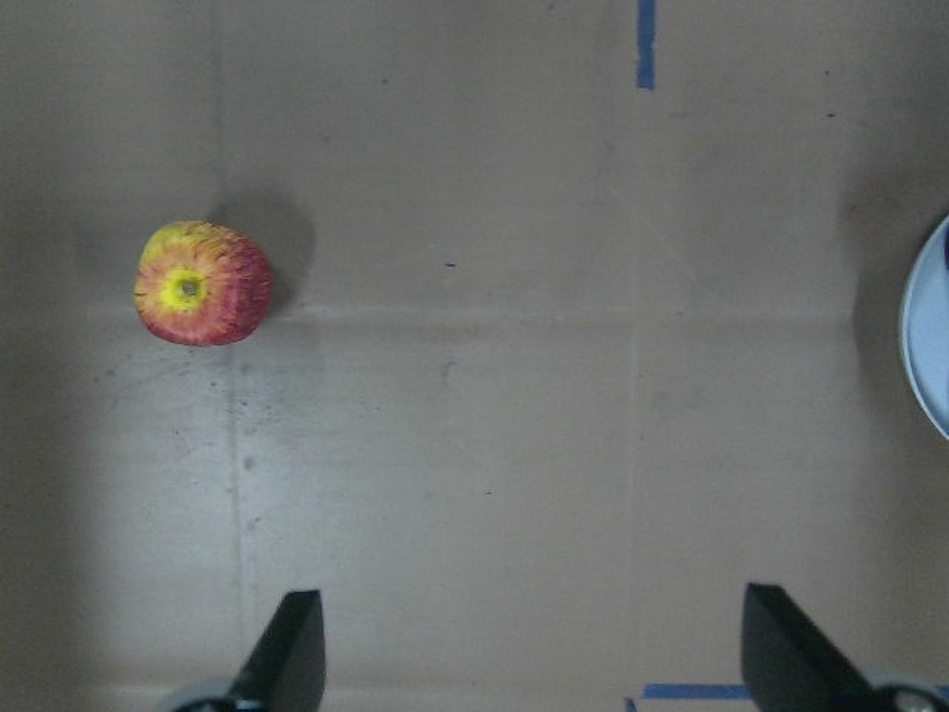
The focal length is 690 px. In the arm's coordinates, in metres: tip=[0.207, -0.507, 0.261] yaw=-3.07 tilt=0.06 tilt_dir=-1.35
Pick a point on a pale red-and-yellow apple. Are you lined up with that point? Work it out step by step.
Pale red-and-yellow apple: pixel (205, 278)
Where the gripper would land: (505, 436)
Offset right in the image ≈ -0.151 m
Offset up in the image ≈ 0.094 m
Image right, in the arm's axes = (cos(yaw), sin(yaw)) = (cos(-3.07), sin(-3.07)) = (-0.997, -0.072)
Image up, in the arm's axes = (-sin(yaw), cos(yaw)) = (0.072, -0.997)
Move = offset right * image right + offset up * image up = -0.151 * (-0.997, -0.072) + 0.094 * (0.072, -0.997) = (0.157, -0.083) m
Target = tip + move = (0.207, -0.507) + (0.157, -0.083) = (0.364, -0.590) m
Distance to move = sqrt(0.157^2 + (-0.083)^2) = 0.178 m
Lined up (within 0.02 m)? 0.178 >= 0.02, so no
